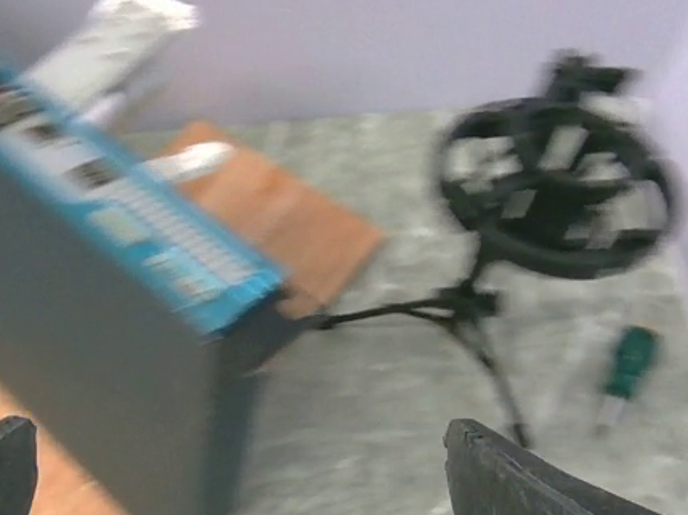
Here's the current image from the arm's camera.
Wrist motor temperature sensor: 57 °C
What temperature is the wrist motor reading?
The wrist motor is reading 57 °C.
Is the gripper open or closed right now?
It is open.
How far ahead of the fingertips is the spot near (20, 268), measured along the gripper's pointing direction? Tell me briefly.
The spot near (20, 268): 18.0 cm.
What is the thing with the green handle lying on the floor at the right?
It looks like a screwdriver.
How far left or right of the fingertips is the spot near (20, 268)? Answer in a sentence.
It's 12.1 cm left.
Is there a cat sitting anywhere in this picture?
No, there is no cat in the picture.
